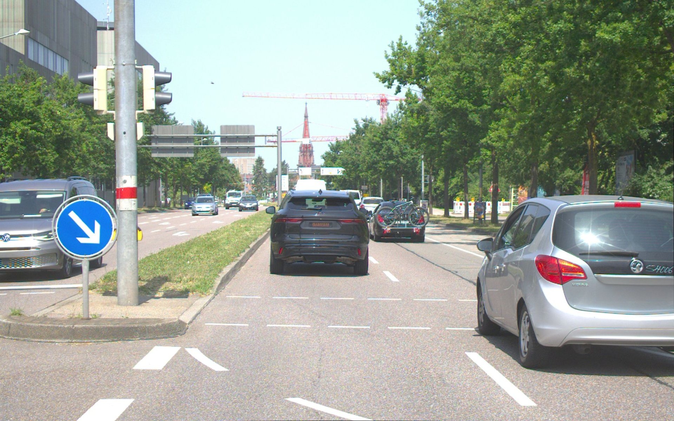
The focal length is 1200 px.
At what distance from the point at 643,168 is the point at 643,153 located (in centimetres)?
74

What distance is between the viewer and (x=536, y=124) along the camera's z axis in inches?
1623

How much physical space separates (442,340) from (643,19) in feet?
50.6

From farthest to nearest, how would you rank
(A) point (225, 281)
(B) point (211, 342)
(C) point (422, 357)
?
1. (A) point (225, 281)
2. (B) point (211, 342)
3. (C) point (422, 357)

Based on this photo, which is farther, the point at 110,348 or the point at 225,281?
the point at 225,281

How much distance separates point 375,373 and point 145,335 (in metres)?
3.03

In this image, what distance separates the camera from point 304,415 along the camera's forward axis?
827 cm

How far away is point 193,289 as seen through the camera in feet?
57.7

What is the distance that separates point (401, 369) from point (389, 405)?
1880 millimetres

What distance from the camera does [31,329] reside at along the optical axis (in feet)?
39.7

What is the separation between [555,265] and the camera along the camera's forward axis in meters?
10.1

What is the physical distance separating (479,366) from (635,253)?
1.86m

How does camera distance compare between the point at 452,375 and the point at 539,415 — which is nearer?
the point at 539,415

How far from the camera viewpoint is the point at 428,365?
11020 millimetres

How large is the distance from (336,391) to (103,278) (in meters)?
11.3

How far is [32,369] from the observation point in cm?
1022

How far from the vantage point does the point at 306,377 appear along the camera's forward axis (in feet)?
32.9

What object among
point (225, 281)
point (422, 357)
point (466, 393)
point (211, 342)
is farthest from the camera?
point (225, 281)

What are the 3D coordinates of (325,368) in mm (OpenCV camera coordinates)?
(-82, 1425, 10607)

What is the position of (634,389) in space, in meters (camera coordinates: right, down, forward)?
(2.45, 1.49, 9.83)

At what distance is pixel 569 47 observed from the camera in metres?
30.5

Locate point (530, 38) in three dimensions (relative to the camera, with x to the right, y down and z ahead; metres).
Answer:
(6.12, -5.19, 37.47)

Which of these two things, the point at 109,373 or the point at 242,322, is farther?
the point at 242,322
